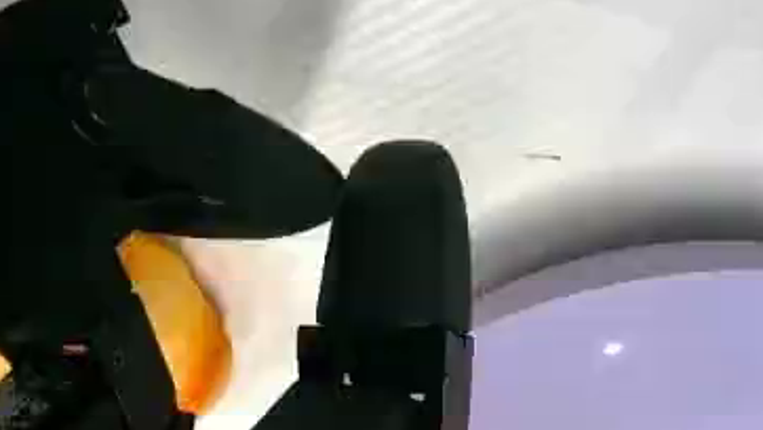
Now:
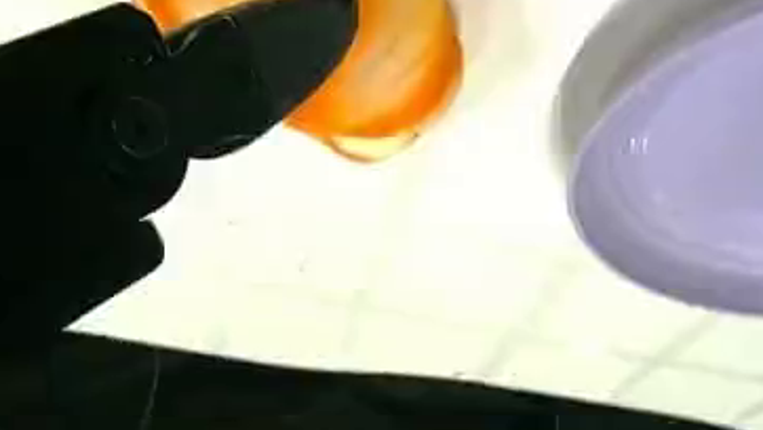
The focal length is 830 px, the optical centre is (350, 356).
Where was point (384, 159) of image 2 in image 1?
out of view
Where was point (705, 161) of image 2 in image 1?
[483, 416]
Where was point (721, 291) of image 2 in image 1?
out of view
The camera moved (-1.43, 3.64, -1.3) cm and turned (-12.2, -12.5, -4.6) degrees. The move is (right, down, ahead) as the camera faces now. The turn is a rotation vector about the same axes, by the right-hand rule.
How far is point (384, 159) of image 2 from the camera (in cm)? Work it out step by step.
In image 1: out of view, so can't triangulate
Estimated depth ≈ 31.9 cm
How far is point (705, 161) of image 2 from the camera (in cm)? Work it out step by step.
In image 1: (483, 416)
Lens distortion: small
With the camera's turn undone = (483, 416) rotated by (12.2, 12.5, 4.6) degrees = (682, 255)
Parallax in y = 255 − 161 = 94 px
Pixels from centre = 255 − 356 = -101 px
Depth = (focal length × move down − pixels from centre × move ahead) / parallax = (830 × 3.64 − (-101) × (-1.3)) / 94 = (3021.2 − 131.3) / 94 = 2889.9 / 94 = 30.7 cm
